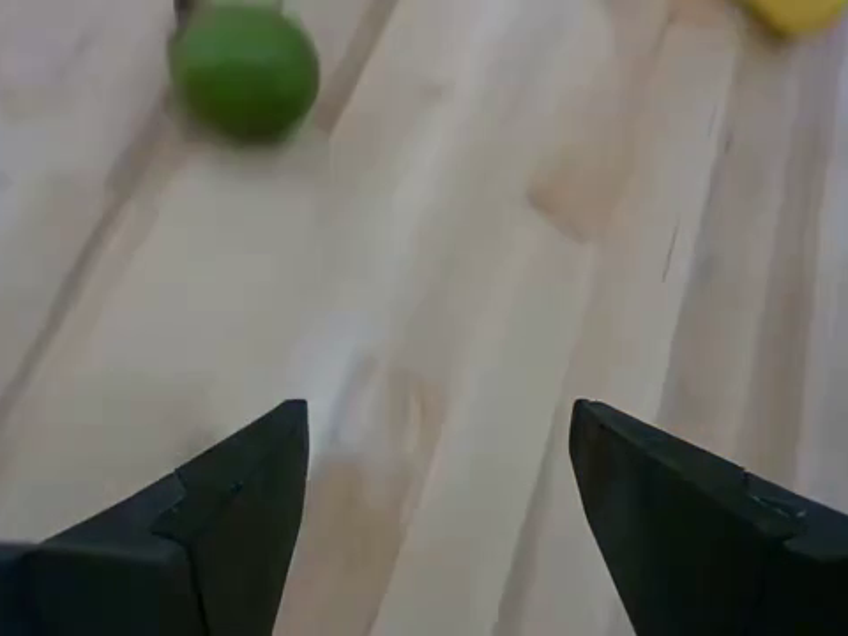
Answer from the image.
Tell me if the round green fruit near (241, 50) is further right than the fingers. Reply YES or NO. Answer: NO
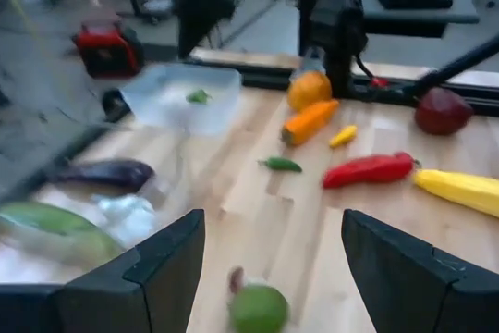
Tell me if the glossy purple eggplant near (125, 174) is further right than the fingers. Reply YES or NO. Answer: NO
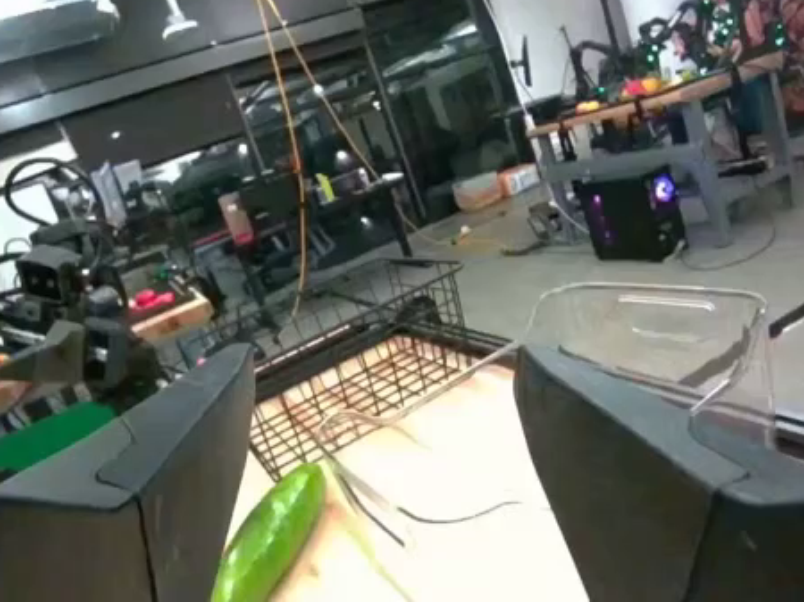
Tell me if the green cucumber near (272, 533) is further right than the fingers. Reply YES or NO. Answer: NO
